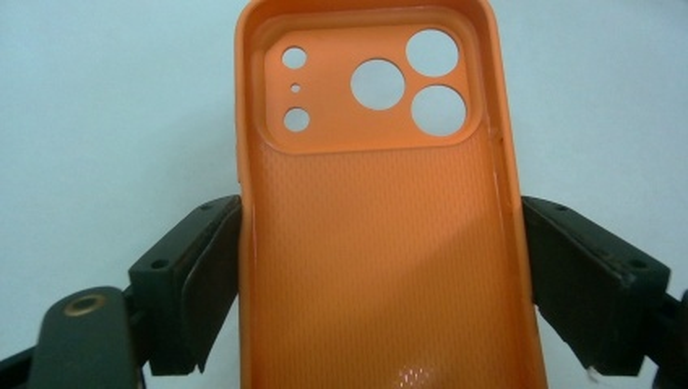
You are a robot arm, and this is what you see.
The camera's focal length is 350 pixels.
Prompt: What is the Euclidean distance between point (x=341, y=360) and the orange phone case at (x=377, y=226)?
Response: about 33mm

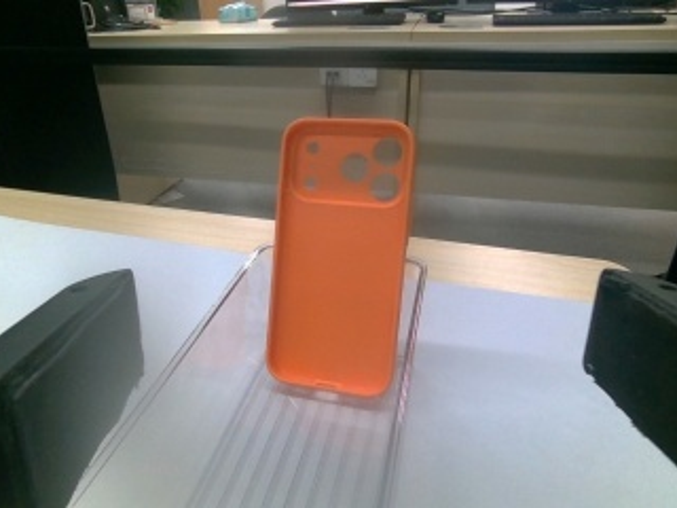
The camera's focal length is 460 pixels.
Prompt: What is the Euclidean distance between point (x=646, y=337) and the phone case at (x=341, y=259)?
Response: about 191mm

